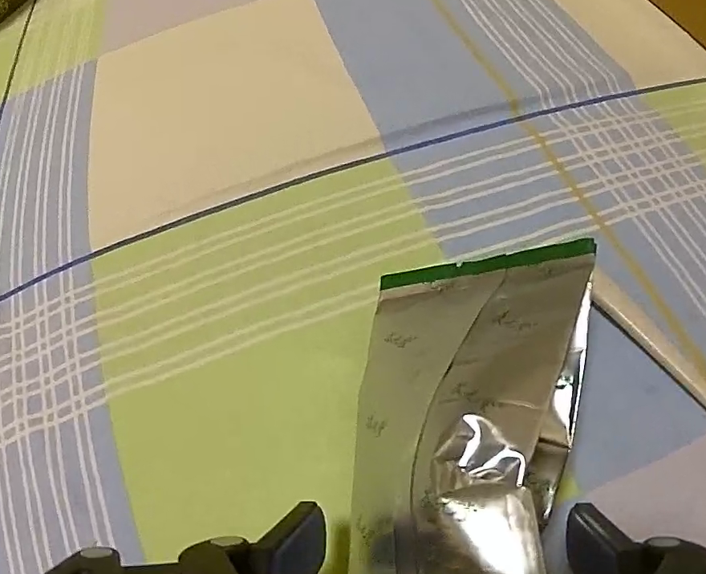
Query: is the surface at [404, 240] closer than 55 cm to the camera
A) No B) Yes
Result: B)
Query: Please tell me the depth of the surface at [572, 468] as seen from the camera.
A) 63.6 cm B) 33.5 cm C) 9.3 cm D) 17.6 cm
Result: D)
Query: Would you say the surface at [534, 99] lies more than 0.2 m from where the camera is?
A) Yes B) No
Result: A)
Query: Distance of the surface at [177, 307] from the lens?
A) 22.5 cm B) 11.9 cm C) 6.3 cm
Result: A)
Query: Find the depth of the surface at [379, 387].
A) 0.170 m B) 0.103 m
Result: A)
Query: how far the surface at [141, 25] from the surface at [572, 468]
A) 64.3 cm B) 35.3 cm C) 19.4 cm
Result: B)
